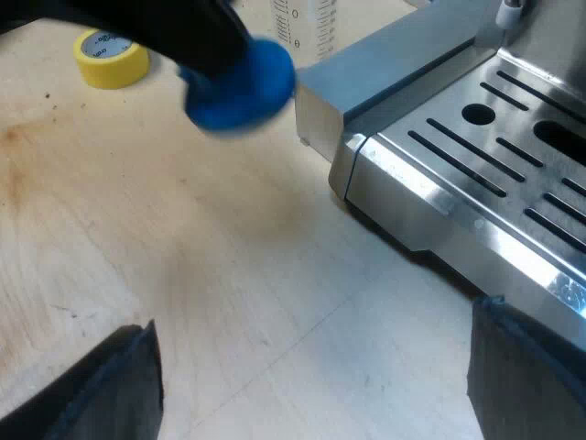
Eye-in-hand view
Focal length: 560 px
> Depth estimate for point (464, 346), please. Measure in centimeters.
Roughly 30cm from the viewpoint.
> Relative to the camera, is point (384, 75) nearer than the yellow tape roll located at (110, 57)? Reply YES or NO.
YES
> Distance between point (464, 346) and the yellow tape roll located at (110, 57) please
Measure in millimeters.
Around 334mm, point to point.
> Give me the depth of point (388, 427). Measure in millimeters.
Close to 276mm.
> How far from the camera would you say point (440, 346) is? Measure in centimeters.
30cm, roughly.
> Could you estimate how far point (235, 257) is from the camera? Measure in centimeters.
Somewhere near 34cm.
